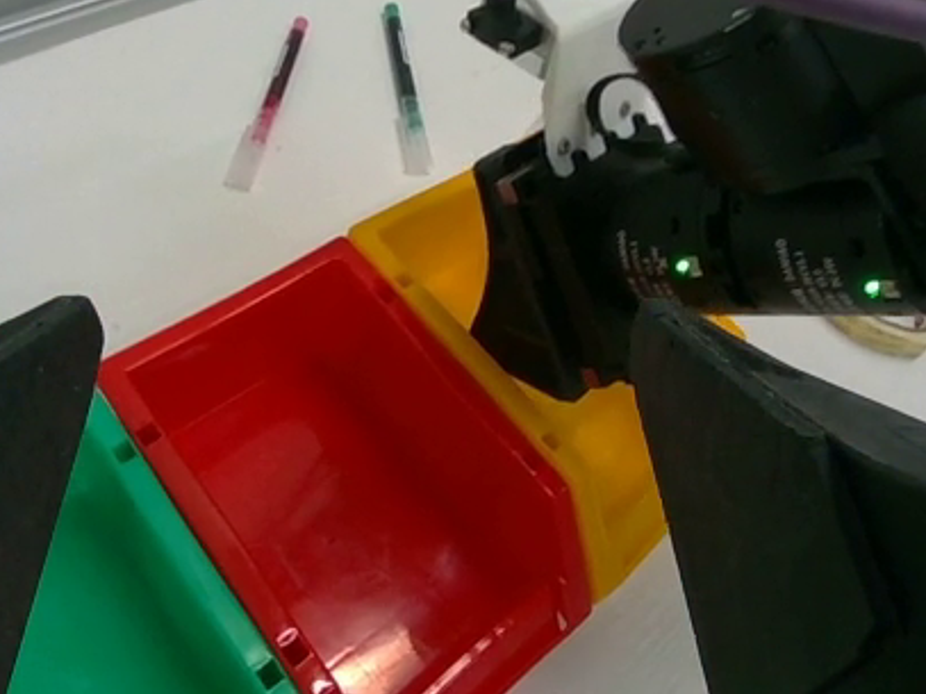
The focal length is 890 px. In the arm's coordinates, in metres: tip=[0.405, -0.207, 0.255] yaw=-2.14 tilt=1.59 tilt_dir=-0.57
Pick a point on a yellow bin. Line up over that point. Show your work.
Yellow bin: pixel (426, 246)
Going straight down, the gripper lands at: (274, 622)
Error right in the image: about 0.062 m
Error up in the image: about 0.186 m
Image right, in the arm's axes = (cos(yaw), sin(yaw)) = (cos(-2.14), sin(-2.14)) = (-0.539, -0.842)
Image up, in the arm's axes = (-sin(yaw), cos(yaw)) = (0.842, -0.539)
Move = error right * image right + error up * image up = 0.062 * (-0.539, -0.842) + 0.186 * (0.842, -0.539) = (0.123, -0.152) m
Goal = tip + move = (0.405, -0.207) + (0.123, -0.152) = (0.528, -0.359) m
Distance to move = sqrt(0.123^2 + (-0.152)^2) = 0.196 m
Lined up before moving (within 0.02 m)? 0.196 >= 0.02, so no
